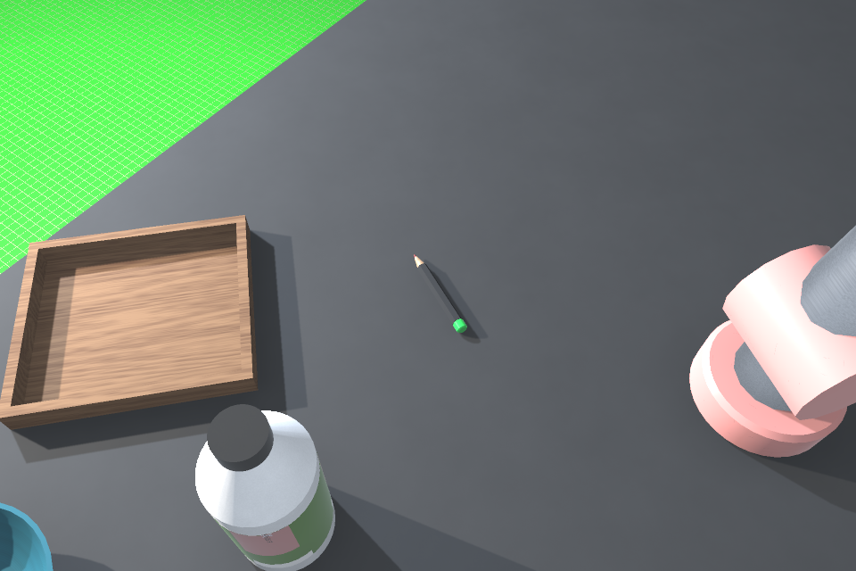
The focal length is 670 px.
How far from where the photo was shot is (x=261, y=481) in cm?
34.0

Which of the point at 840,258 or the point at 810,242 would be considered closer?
the point at 840,258

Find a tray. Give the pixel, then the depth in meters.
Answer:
(132,322), 0.539 meters

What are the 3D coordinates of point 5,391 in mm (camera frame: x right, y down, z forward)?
(-304, 76, 484)

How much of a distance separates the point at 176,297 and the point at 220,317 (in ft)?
0.144

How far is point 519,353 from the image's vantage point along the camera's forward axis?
53.2cm

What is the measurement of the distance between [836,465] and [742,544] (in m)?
0.100

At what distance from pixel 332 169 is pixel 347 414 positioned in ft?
0.831

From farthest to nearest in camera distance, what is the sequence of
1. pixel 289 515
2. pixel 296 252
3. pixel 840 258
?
1. pixel 296 252
2. pixel 840 258
3. pixel 289 515

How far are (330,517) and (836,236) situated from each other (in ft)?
1.654

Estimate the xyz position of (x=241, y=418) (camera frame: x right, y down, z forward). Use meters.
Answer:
(-0.093, 0.066, 0.333)

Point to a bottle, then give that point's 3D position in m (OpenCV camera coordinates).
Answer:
(266, 487), at (-0.082, 0.103, 0.342)

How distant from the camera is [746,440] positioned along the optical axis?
475 millimetres

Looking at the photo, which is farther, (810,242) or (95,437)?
(810,242)

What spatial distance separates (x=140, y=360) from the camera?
1.702 ft

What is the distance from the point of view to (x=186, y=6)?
227.2 centimetres

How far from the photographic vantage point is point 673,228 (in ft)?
1.997

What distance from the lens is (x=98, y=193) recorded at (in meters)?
1.784

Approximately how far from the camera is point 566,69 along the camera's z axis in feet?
2.417
